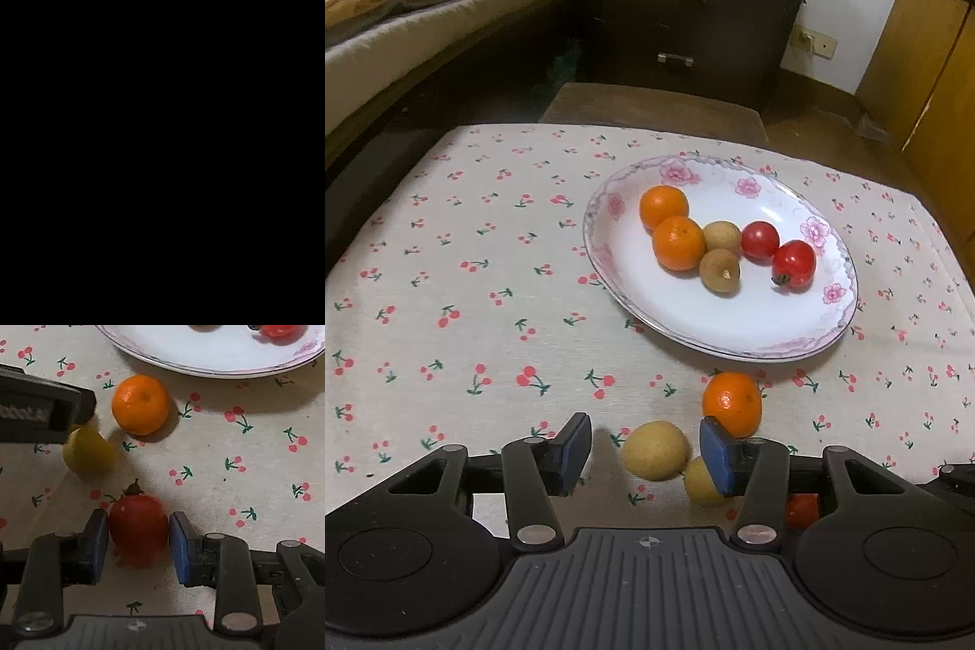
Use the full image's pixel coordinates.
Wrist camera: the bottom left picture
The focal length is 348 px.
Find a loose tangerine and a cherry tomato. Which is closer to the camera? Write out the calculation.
Loose tangerine: pixel (141, 404), depth ≈ 19.0 cm
Cherry tomato: pixel (137, 526), depth ≈ 13.5 cm
Depths: 13.5 < 19.0
Closer: cherry tomato
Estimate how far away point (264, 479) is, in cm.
18.2
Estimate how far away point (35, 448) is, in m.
0.212
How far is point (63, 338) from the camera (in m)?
0.251
